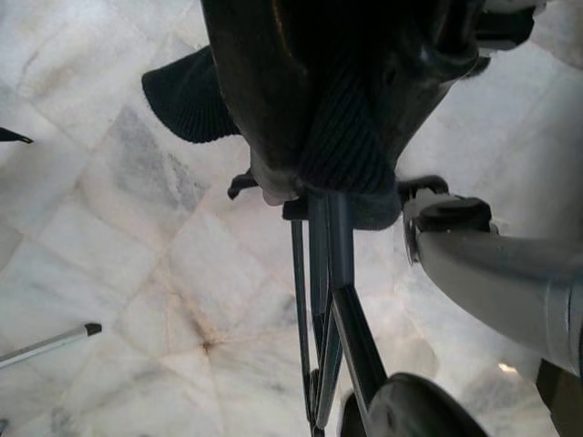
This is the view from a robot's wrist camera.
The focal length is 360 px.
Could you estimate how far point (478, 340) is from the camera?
around 82.6 centimeters

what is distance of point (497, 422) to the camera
around 89.2 centimeters

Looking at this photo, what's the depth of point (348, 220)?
around 9.0 centimeters

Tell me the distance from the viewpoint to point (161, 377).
around 92.6 centimeters

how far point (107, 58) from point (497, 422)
around 122.4 centimeters

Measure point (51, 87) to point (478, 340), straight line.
around 108.5 centimeters

